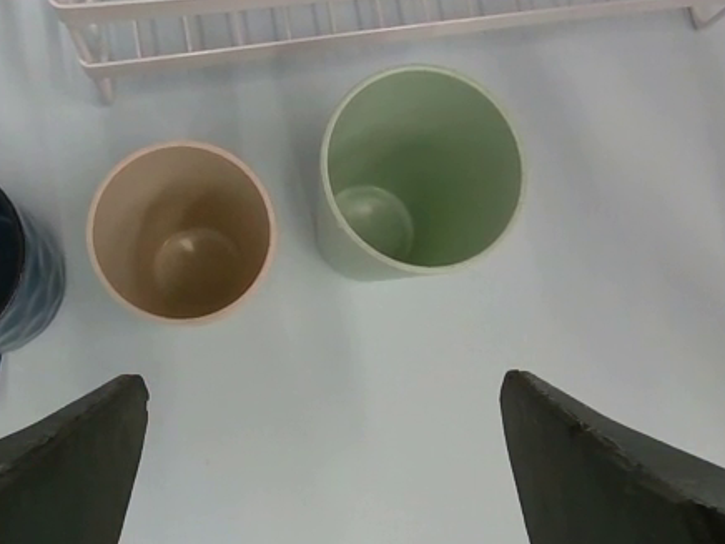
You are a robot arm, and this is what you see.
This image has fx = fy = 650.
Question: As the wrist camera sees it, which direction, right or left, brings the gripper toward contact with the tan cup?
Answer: left

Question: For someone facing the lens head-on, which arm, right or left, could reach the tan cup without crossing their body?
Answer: right

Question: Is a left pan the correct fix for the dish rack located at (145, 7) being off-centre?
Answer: yes

